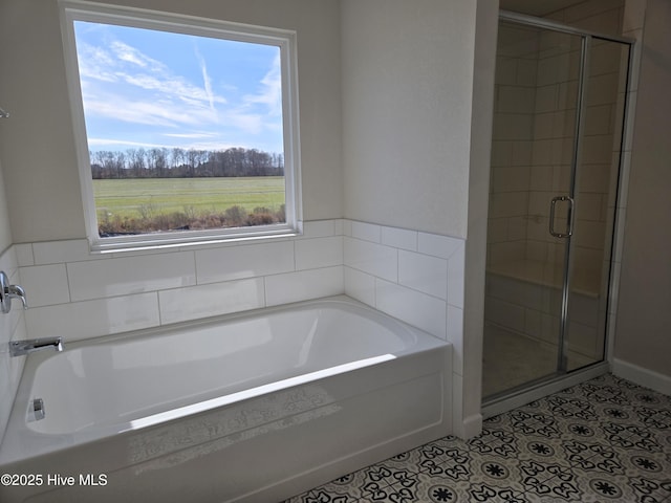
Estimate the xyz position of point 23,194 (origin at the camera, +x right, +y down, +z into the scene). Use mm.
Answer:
(-1478, -271, 2027)

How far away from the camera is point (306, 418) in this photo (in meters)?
1.75

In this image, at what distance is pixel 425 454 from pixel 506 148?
1.78 meters

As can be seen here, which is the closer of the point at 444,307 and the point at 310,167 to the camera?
the point at 444,307

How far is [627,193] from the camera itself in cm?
253

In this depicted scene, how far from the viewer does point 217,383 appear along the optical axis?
2439mm

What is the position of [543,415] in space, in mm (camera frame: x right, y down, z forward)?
(1108, 874, 2279)

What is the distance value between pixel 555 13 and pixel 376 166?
2.00m

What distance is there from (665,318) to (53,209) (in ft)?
10.8

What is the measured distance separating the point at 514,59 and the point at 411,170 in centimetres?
96

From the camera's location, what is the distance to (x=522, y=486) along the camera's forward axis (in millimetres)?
1766

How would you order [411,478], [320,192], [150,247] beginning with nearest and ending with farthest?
[411,478] < [150,247] < [320,192]

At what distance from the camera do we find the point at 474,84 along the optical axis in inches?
71.1

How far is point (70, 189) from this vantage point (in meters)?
2.12

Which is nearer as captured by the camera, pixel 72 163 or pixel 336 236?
pixel 72 163

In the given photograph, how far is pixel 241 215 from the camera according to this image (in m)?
2.68

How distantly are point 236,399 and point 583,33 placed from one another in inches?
100

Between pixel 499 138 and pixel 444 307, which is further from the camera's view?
pixel 499 138

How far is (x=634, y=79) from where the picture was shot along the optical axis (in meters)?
2.44

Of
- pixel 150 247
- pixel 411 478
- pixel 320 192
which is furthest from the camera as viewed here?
pixel 320 192

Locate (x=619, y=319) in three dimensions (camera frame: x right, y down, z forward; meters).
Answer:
(1.75, 0.42, 2.65)

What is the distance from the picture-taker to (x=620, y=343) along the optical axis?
266 cm

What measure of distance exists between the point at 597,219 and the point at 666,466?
1.40 meters
